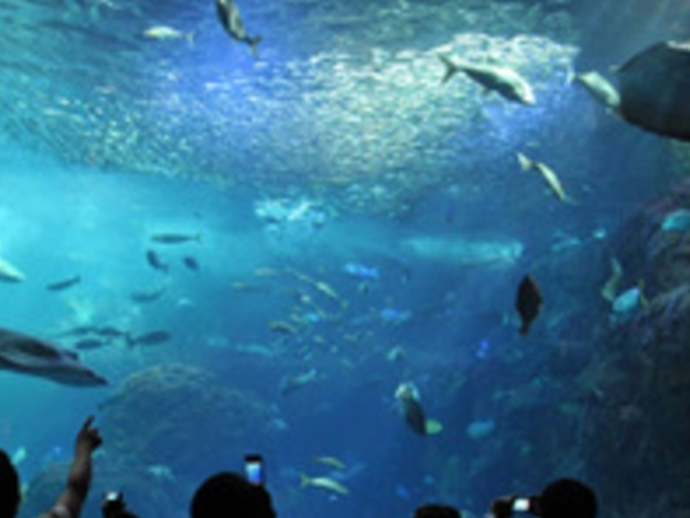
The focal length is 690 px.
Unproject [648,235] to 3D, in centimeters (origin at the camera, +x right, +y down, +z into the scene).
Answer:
(576, -43, 1340)

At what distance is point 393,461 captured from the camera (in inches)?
1027

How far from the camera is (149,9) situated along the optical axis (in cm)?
1453

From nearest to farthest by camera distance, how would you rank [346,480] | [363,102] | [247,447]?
[363,102], [247,447], [346,480]

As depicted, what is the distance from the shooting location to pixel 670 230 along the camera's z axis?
12012 mm

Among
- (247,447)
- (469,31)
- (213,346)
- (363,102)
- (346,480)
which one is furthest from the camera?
(213,346)

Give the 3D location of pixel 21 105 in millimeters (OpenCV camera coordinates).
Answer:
(-9782, -4611, 20920)

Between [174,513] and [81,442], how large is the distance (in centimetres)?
1668

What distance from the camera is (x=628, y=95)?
160 inches

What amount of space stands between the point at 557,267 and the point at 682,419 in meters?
12.2

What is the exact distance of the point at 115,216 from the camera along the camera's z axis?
4044 centimetres

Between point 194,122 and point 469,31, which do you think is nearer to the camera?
point 469,31

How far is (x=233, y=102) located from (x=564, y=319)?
37.1 ft

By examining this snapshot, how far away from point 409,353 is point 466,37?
1645 cm

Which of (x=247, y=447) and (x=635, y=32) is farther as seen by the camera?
(x=247, y=447)

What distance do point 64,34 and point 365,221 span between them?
18.4 m

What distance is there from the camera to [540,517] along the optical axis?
2.54m

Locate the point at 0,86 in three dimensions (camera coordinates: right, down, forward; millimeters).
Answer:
(-9770, -4860, 19684)

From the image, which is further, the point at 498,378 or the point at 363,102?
the point at 498,378

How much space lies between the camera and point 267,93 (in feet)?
61.0

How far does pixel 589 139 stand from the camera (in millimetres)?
20009

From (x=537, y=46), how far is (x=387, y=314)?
8.38 metres

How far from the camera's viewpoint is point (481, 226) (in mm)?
28960
